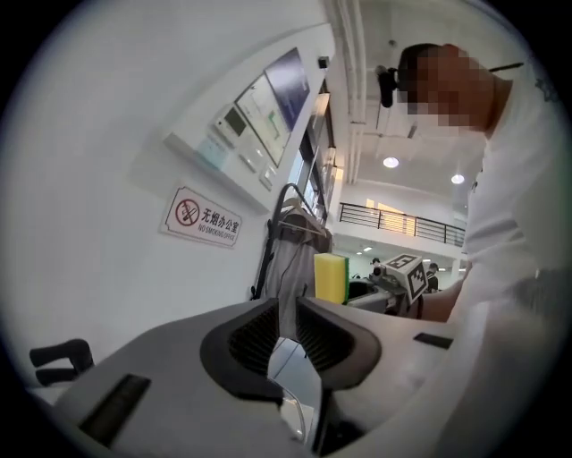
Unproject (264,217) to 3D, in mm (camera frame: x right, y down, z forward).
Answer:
(-96, -41, 570)

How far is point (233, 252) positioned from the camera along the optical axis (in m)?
0.47

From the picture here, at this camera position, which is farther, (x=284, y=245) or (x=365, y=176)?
(x=365, y=176)

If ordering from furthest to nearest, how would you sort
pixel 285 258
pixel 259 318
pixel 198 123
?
pixel 285 258, pixel 198 123, pixel 259 318

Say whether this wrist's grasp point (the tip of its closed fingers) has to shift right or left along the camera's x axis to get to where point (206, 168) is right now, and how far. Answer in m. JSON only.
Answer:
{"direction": "left", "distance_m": 0.214}

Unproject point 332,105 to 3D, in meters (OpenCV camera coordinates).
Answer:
(1.059, -2.905, 2.443)

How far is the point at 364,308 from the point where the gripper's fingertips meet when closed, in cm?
15.1

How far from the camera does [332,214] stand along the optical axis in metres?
4.04

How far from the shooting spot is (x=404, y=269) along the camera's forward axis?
202mm

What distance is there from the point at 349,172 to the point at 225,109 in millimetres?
5155

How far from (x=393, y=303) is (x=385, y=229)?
16.139 ft

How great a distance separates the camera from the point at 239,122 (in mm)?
308

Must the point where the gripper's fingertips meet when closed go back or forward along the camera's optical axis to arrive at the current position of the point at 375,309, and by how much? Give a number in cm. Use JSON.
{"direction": "forward", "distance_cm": 7.2}

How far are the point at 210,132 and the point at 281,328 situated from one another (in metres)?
0.96

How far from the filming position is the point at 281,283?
756mm

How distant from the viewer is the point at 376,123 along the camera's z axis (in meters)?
2.92

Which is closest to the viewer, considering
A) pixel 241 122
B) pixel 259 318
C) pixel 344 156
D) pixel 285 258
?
pixel 259 318

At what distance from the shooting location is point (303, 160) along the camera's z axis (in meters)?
1.85

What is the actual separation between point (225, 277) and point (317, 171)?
7.111 feet

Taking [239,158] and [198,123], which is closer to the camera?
[198,123]

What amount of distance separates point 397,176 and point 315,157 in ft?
13.82

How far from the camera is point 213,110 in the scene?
232mm

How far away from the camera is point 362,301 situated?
184 millimetres

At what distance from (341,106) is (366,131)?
1.55m

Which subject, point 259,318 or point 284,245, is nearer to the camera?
point 259,318

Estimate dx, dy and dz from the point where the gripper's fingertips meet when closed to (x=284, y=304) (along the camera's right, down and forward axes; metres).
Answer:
(-0.024, 0.406, 0.624)

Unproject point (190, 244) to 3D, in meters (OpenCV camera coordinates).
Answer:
(-0.258, 0.046, 0.314)
